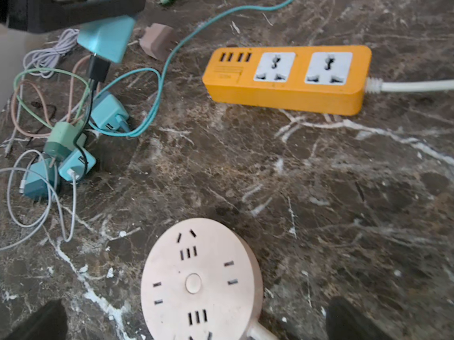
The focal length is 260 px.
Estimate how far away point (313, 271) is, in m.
0.207
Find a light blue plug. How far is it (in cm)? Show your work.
Location: (108, 112)
Endpoints: (110, 130), (112, 94)
Apparent span = √((112 − 110)² + (130 − 94)²) = 36 px
Physical span ≈ 4.6 cm
Distance from the camera = focal length × physical span ÷ apparent span = 260 × 4.6 ÷ 36 = 33.2 cm
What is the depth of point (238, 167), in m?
0.270
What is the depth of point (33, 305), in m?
0.310
